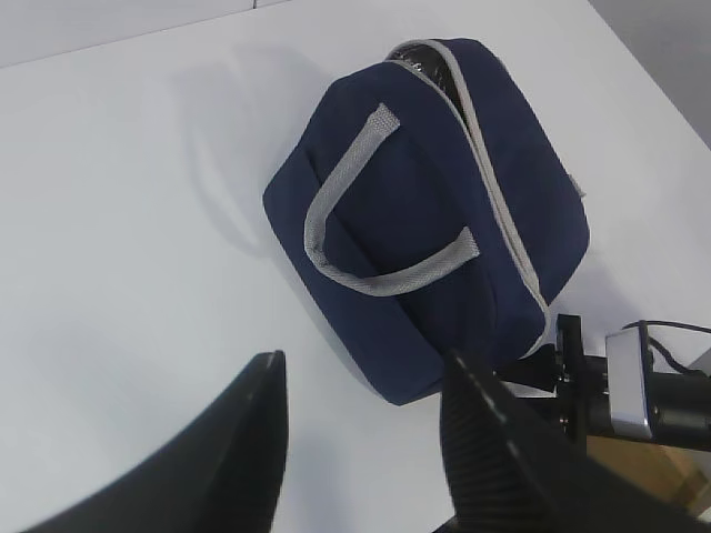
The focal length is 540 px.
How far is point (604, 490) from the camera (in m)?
0.069
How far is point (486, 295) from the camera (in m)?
0.349
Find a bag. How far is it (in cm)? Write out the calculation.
Location: (428, 222)
Edge pixels: (346, 76), (514, 360)
Span in the image = √((514 - 346)² + (360 - 76)²) = 330 px
Physical span ≈ 22.9 cm
Depth = focal length · physical span / span in the image = 540 · 22.9 / 330 = 37.5 cm
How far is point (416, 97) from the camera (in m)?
0.355
